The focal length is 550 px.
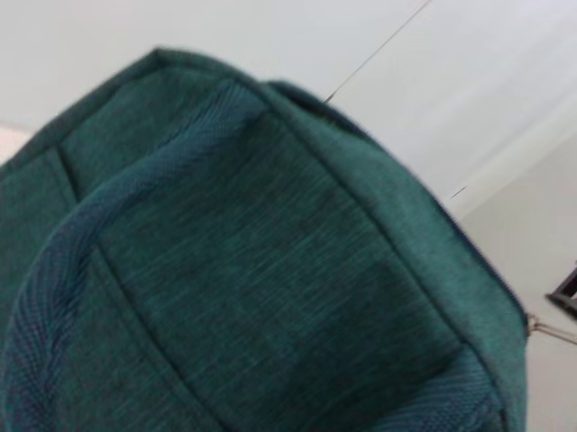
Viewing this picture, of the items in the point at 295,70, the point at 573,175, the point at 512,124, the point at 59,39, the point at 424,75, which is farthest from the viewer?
the point at 573,175

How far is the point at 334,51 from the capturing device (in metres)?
0.541

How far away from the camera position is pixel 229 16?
42.7cm

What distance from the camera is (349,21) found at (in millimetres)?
514

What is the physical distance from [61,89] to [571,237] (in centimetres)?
146.3

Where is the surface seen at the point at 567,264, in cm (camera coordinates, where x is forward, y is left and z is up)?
(150.8, -77.4, -12.4)

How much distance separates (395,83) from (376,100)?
1.16 inches

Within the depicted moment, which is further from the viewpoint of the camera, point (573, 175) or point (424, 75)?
point (573, 175)

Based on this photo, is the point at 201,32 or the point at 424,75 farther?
the point at 424,75

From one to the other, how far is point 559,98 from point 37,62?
41.07 inches

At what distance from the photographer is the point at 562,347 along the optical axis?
1.510m

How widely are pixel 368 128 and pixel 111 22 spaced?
421mm

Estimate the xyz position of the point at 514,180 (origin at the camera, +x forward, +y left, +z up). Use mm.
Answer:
(1567, -656, 109)

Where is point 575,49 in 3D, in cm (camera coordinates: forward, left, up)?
(91.4, -48.4, 28.0)

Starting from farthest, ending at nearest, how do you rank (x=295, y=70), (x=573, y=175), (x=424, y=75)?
(x=573, y=175), (x=424, y=75), (x=295, y=70)

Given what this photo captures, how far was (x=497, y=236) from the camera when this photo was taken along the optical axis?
5.198 ft

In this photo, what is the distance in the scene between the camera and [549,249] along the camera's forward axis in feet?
5.010

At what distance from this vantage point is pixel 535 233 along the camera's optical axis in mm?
1544

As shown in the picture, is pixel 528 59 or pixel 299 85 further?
pixel 528 59

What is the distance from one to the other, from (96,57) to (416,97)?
460mm

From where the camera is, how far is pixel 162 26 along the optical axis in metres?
0.397

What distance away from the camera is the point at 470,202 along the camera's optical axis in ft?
4.815

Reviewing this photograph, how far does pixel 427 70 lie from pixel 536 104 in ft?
1.603
